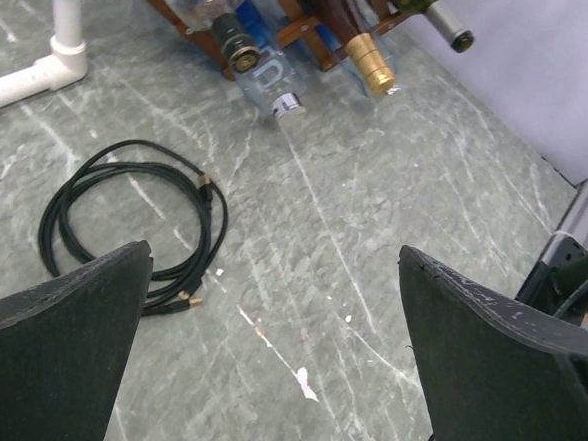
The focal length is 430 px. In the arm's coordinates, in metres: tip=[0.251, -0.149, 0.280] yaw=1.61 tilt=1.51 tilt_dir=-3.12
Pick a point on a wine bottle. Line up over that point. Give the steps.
Wine bottle: at (328, 0)
Spot straight below the gripper: (177, 401)
Error right in the image ≈ 0.081 m
Error up in the image ≈ 0.387 m
Image right, in the arm's axes = (cos(yaw), sin(yaw)) = (cos(1.61), sin(1.61)) = (-0.039, 0.999)
Image up, in the arm's axes = (-sin(yaw), cos(yaw)) = (-0.999, -0.039)
Move = error right × image right + error up × image up = 0.081 × (-0.039, 0.999) + 0.387 × (-0.999, -0.039) = (-0.390, 0.066) m
Target = tip + move = (0.251, -0.149) + (-0.390, 0.066) = (-0.139, -0.083) m
Distance to move = √((-0.390)² + 0.066²) = 0.396 m
Already lined up (within 0.02 m)? 0.396 ≥ 0.02, so no
